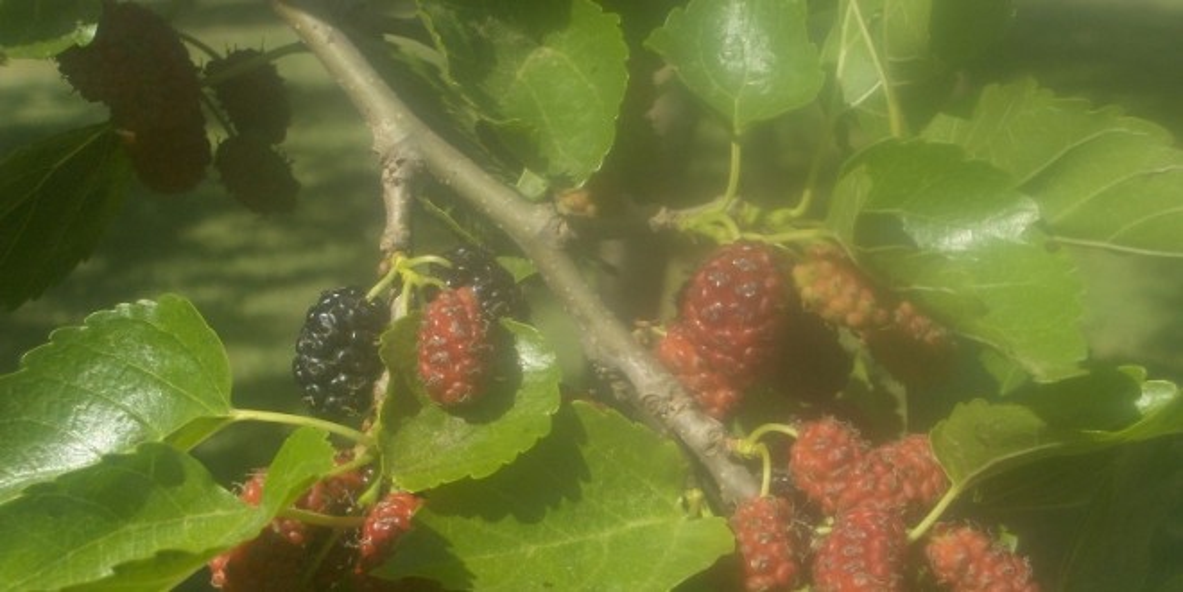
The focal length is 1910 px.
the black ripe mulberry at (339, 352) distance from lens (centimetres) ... 33
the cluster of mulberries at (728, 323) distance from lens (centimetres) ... 33
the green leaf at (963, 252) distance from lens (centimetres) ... 31
